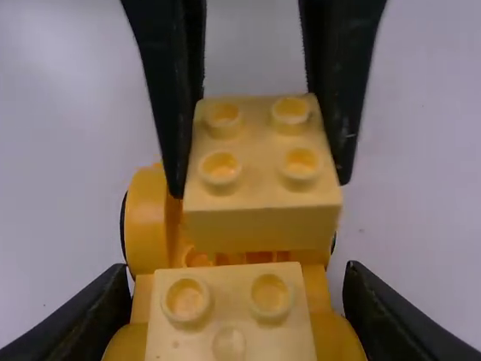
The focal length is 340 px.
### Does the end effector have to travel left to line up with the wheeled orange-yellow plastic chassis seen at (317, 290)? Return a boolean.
False

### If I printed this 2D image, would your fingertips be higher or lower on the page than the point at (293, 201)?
Lower

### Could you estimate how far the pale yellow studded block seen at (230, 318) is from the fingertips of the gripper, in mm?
roughly 30 millimeters

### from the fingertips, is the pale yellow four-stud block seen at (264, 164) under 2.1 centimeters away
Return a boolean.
False

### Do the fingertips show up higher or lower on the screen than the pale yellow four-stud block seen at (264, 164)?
Lower

